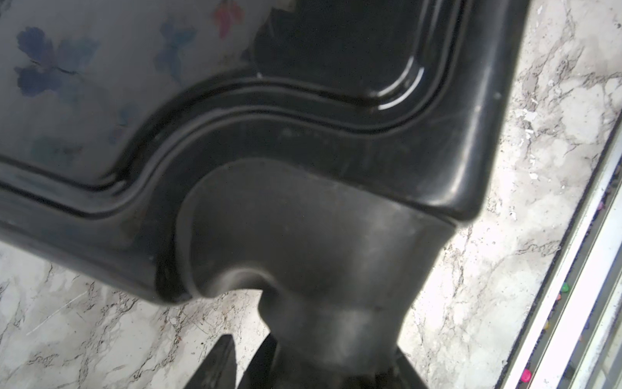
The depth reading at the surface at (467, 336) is 26.7 centimetres.
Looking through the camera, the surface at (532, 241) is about 27.3 centimetres away.
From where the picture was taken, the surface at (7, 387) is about 28.5 centimetres away.
